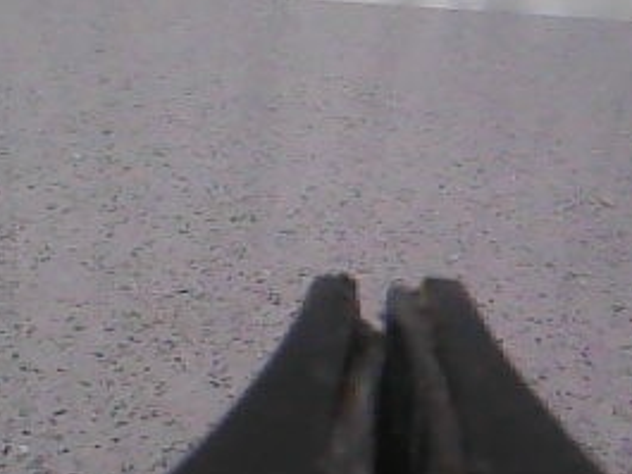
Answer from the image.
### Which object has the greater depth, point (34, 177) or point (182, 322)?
Point (34, 177) is deeper.

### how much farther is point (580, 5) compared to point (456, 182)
Roughly 298 millimetres farther from the camera.

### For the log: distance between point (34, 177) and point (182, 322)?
Estimated: 131 millimetres.

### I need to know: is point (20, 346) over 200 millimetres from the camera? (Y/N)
Y

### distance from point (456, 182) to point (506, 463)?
Roughly 392 millimetres in a straight line.

